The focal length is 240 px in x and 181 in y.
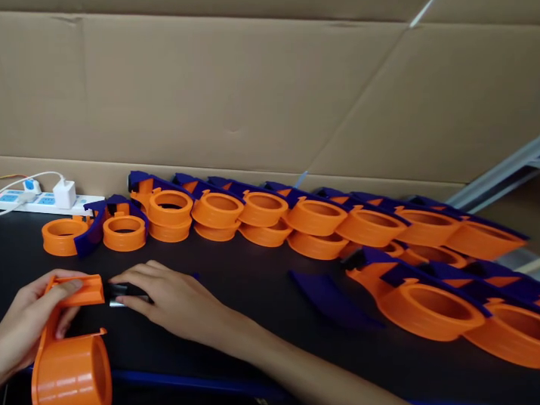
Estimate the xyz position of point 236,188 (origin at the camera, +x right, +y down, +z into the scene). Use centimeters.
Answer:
(-5.5, -3.6, 51.8)

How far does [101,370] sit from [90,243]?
0.719ft

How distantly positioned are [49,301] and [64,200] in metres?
0.278

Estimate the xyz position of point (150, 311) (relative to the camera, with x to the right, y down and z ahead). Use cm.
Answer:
(-11.2, 15.8, 23.8)

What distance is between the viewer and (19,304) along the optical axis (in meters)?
0.154

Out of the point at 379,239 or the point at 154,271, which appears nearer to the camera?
the point at 154,271

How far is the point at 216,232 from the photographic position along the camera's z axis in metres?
0.486

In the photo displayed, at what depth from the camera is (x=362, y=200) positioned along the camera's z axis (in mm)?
618

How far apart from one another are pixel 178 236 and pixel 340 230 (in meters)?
0.274

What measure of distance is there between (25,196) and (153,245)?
0.293m

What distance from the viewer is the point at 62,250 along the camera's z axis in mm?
283

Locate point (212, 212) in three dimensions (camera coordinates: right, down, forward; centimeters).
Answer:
(-8.3, 2.1, 42.6)

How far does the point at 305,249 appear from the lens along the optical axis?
52.9 cm

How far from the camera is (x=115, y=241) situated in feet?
1.137

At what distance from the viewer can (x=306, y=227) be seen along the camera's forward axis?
1.701 ft

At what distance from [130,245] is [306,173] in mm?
396

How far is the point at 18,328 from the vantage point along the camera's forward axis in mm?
135

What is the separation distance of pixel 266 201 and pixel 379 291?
0.238 m

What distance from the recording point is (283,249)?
542 mm
